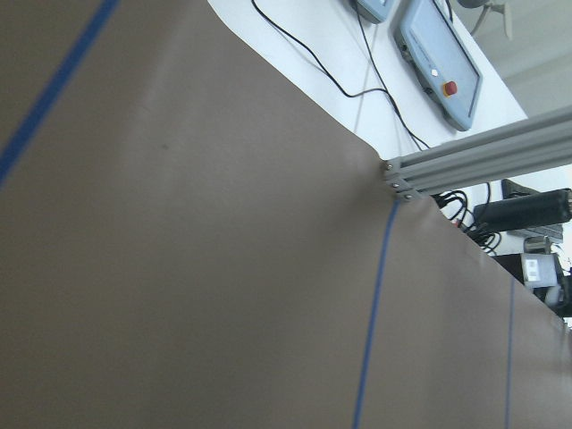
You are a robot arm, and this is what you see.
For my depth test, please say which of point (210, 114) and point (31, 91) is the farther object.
Point (210, 114) sits farther back.
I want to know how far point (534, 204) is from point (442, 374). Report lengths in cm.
I'd say 48.8 cm.
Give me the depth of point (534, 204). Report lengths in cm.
Close to 86.7 cm.
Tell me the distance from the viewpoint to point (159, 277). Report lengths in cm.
Close to 32.2 cm.
